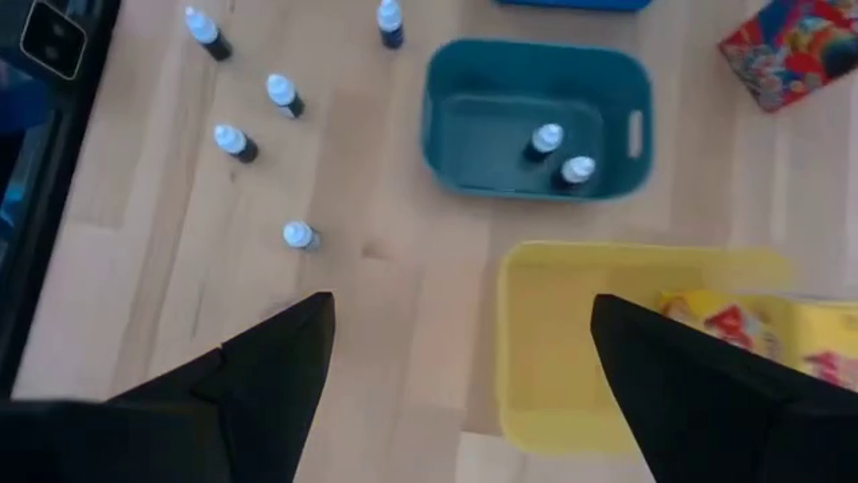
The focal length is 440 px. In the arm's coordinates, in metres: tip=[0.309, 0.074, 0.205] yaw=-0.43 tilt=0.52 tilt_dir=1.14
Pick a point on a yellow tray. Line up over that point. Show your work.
Yellow tray: at (563, 342)
Spot straight below the gripper: (439, 310)
Offset right in the picture ≈ 0.095 m
Offset up in the picture ≈ -0.024 m
Picture right, in the arm's axes = (cos(yaw), sin(yaw)) = (cos(-0.43), sin(-0.43)) = (0.909, -0.417)
Picture up, in the arm's axes = (-sin(yaw), cos(yaw)) = (0.417, 0.909)
Move = offset right × picture right + offset up × picture up = 0.095 × (0.909, -0.417) + (-0.024) × (0.417, 0.909) = (0.076, -0.061) m
New position = tip + move = (0.309, 0.074) + (0.076, -0.061) = (0.385, 0.013) m
Distance to move = √(0.076² + (-0.061)²) = 0.097 m
Lined up before the move (within 0.02 m)? 0.097 ≥ 0.02, so no
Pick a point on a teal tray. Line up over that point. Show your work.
Teal tray: at (456, 81)
Spot straight below the gripper: (439, 310)
Offset right in the picture ≈ 0.012 m
Offset up in the picture ≈ 0.174 m
Picture right, in the arm's axes = (cos(yaw), sin(yaw)) = (cos(-0.43), sin(-0.43)) = (0.909, -0.417)
Picture up, in the arm's axes = (-sin(yaw), cos(yaw)) = (0.417, 0.909)
Move = offset right × picture right + offset up × picture up = 0.012 × (0.909, -0.417) + 0.174 × (0.417, 0.909) = (0.083, 0.153) m
New position = tip + move = (0.309, 0.074) + (0.083, 0.153) = (0.392, 0.227) m
Distance to move = √(0.083² + 0.153²) = 0.174 m
Lined up before the move (within 0.02 m)? 0.174 ≥ 0.02, so no
